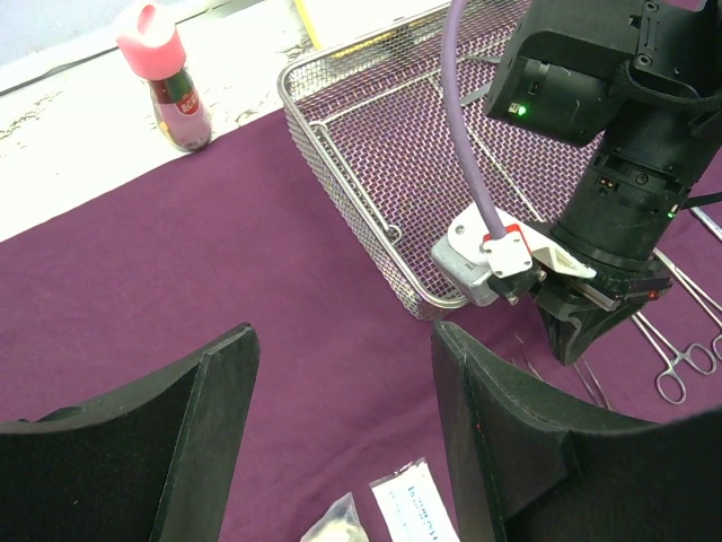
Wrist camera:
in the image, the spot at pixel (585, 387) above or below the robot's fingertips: Below.
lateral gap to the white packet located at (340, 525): Left 0.4 inches.
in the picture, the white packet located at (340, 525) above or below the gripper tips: Below.
